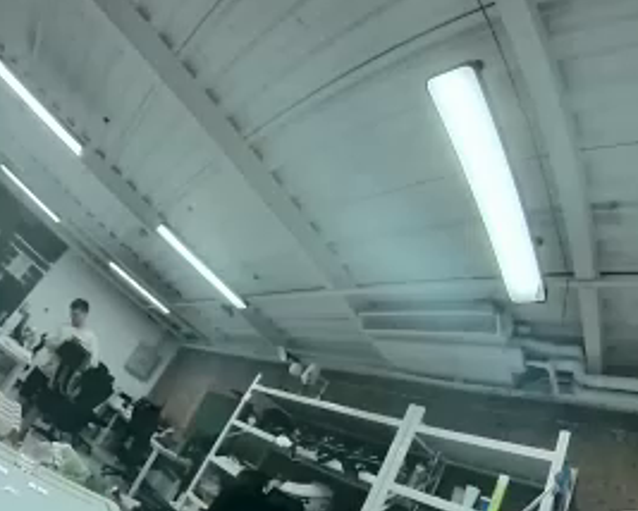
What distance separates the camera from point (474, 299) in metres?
2.561

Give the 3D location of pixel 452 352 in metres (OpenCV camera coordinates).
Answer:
(1.054, 0.729, 2.637)

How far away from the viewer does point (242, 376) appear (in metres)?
5.076

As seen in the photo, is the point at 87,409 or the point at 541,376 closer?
the point at 541,376

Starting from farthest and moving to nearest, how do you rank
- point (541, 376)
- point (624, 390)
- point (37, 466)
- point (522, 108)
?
1. point (541, 376)
2. point (624, 390)
3. point (522, 108)
4. point (37, 466)

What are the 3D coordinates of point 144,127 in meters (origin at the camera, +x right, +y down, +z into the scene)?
(-1.537, -1.189, 3.182)

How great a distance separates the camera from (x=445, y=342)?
103.92 inches

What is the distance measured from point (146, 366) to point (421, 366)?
4.975 meters

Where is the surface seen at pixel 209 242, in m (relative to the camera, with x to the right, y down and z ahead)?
(-1.246, -0.176, 4.156)

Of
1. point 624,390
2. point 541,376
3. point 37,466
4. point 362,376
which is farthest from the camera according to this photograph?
point 362,376

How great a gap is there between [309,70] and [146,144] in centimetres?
201.4

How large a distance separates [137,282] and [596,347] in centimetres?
588.6

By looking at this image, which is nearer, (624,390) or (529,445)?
(624,390)

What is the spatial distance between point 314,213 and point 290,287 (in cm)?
128.5

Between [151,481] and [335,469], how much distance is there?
3686 mm

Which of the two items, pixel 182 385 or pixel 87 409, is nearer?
pixel 87 409

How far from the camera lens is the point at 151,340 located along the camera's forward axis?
236.56 inches

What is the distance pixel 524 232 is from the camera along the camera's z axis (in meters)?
1.536

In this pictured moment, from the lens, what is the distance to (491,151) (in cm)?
139.7

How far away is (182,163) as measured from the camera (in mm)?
3296

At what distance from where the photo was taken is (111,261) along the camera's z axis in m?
5.468

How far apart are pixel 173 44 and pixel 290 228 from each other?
1530 millimetres

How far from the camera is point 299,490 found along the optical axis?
2350mm
